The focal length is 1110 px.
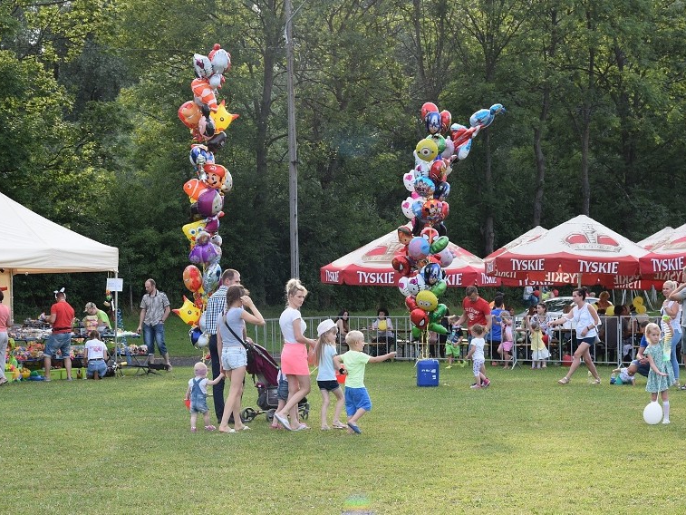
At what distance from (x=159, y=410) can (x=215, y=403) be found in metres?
1.99

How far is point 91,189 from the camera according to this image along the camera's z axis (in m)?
38.7

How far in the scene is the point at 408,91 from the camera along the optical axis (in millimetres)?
45465

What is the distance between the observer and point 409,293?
19.8 metres

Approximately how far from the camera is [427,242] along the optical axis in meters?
19.6

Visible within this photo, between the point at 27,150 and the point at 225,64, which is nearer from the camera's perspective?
the point at 225,64

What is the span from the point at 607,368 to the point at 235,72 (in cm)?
2076

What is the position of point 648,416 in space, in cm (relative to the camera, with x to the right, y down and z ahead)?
(350, 182, 1268)

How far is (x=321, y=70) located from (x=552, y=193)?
12.0 metres

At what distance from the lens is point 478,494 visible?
8.74 meters

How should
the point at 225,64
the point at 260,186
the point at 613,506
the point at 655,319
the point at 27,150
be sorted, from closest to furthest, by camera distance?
the point at 613,506 → the point at 225,64 → the point at 655,319 → the point at 27,150 → the point at 260,186

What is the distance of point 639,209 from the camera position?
43.7 m

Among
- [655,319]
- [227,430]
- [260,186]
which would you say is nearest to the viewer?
[227,430]

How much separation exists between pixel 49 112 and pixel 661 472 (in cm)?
3100

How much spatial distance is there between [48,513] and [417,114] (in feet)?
121

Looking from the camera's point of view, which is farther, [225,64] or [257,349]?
[225,64]

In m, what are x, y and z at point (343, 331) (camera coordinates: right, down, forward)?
(0.00, 1.72, 25.78)

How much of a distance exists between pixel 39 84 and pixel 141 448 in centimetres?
2769

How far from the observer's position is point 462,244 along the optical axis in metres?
43.9

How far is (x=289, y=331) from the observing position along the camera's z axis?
41.7ft

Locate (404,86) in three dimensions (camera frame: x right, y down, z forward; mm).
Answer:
(2526, -7001, 45436)

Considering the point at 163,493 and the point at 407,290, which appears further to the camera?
the point at 407,290

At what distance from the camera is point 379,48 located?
41.8 m
